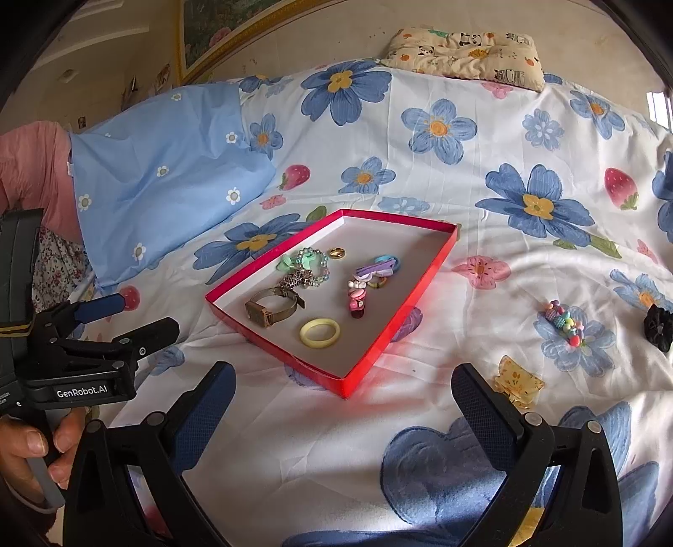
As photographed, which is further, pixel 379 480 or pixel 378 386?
pixel 378 386

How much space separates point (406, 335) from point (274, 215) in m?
0.508

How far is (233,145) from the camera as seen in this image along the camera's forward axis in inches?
30.61

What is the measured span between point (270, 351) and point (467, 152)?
0.580m

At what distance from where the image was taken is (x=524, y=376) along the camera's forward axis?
141 mm

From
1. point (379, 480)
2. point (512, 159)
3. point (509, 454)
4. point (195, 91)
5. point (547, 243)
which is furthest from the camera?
point (195, 91)

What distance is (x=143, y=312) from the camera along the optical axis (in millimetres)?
367

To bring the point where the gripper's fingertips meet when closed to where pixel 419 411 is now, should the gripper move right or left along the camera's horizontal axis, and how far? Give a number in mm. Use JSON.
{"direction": "right", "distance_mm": 53}

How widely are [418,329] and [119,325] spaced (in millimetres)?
491

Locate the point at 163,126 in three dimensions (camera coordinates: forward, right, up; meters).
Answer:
(0.594, -0.604, 0.547)

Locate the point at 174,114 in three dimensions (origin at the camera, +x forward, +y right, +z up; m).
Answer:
(0.617, -0.587, 0.612)

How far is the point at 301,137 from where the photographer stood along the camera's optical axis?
0.676 metres

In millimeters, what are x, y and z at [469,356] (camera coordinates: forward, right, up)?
(195, 109, -58)

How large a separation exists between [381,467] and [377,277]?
220 millimetres

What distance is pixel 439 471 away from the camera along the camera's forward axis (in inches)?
4.63

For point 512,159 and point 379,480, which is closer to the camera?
point 379,480

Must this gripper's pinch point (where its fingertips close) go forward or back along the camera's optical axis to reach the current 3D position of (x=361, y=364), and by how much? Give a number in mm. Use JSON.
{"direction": "forward", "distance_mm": 55}

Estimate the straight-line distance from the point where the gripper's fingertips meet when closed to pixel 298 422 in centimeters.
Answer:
7.5

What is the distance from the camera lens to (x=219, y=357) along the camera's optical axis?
23.7 cm

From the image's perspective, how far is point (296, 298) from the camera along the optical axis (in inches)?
11.41

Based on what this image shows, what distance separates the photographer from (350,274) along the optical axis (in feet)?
1.069

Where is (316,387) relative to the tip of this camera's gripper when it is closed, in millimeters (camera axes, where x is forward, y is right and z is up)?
(66, -21, -43)

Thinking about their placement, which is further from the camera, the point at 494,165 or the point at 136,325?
the point at 494,165

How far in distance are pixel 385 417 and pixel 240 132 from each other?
98.8 centimetres

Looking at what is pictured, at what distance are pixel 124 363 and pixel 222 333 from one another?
0.182 m

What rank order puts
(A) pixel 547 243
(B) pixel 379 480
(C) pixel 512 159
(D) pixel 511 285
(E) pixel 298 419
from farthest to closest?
(C) pixel 512 159, (A) pixel 547 243, (D) pixel 511 285, (E) pixel 298 419, (B) pixel 379 480

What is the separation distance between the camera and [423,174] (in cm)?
55.8
